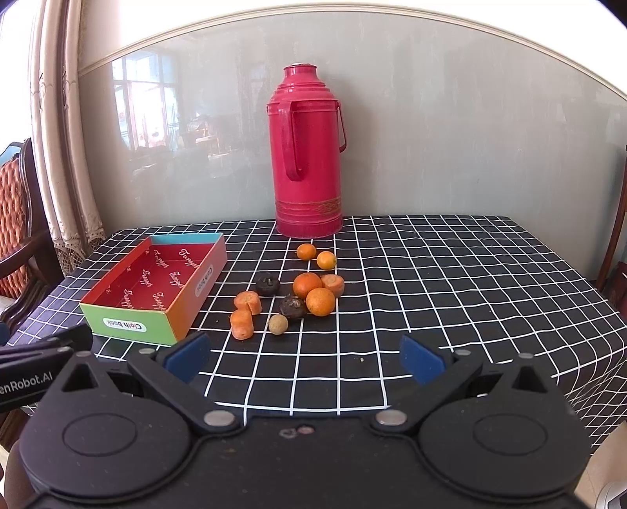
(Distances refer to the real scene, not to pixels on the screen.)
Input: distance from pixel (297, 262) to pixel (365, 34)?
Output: About 0.555 m.
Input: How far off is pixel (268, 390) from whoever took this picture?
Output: About 0.280 m.
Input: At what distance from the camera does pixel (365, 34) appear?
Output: About 0.511 m.
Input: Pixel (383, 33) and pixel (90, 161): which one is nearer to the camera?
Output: Pixel (383, 33).
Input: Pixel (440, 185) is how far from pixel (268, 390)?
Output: About 0.639 m.
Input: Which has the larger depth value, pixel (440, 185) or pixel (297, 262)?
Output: Pixel (440, 185).
